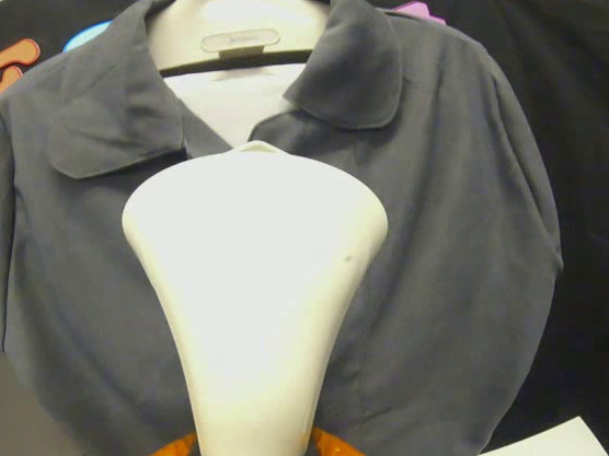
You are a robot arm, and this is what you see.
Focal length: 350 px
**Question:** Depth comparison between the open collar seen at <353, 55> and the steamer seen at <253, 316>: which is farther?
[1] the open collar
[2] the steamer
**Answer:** [1] the open collar

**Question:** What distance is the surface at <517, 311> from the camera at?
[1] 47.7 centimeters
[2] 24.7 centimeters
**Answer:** [2] 24.7 centimeters

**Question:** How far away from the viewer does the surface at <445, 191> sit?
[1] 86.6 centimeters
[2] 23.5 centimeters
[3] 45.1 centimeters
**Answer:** [2] 23.5 centimeters

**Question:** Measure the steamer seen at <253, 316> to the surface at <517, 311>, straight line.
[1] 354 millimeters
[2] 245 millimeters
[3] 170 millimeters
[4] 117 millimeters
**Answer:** [2] 245 millimeters

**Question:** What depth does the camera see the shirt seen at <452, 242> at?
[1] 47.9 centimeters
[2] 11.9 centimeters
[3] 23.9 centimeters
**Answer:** [3] 23.9 centimeters

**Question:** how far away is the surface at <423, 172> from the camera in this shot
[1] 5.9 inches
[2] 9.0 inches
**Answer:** [2] 9.0 inches

